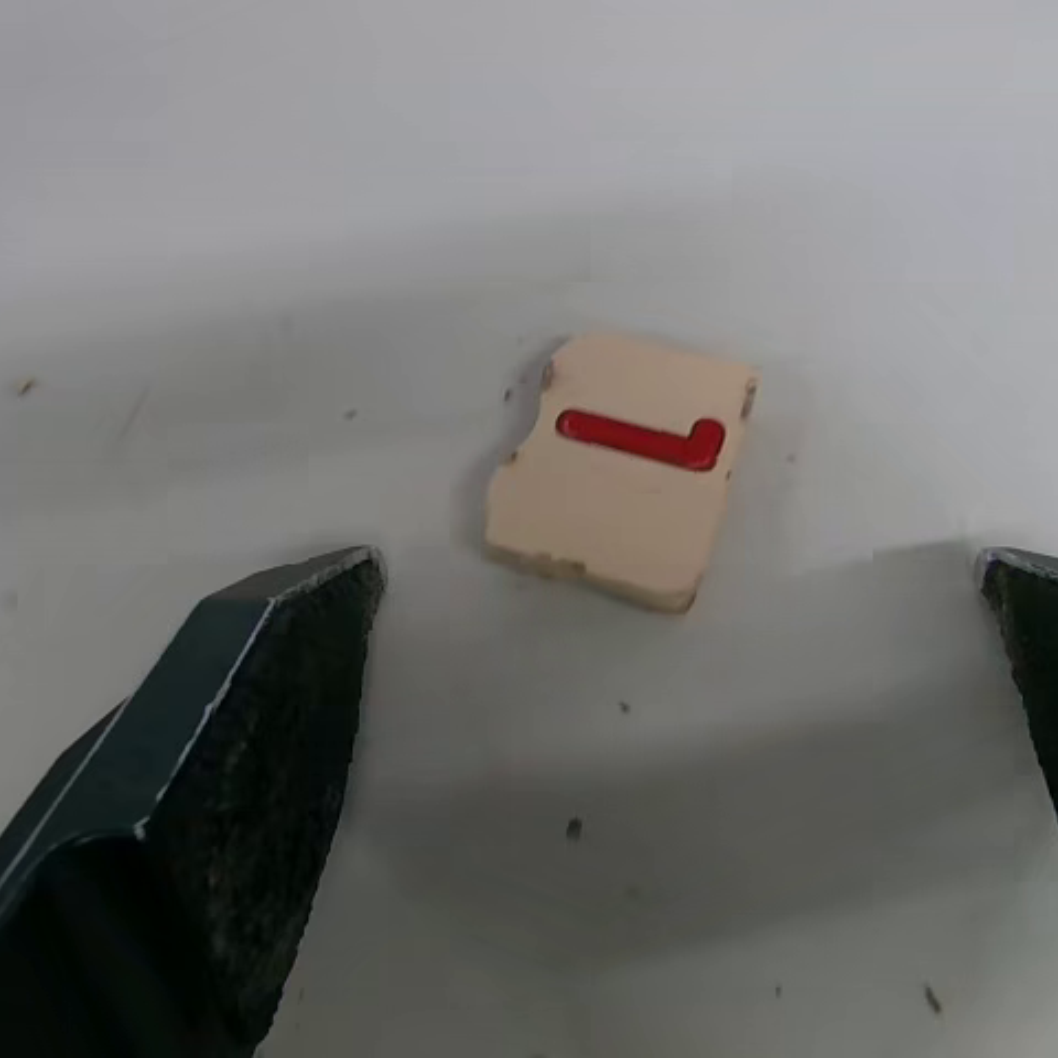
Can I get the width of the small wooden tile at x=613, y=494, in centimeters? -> 2.6 centimeters
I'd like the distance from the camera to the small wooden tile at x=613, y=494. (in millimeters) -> 108 millimeters
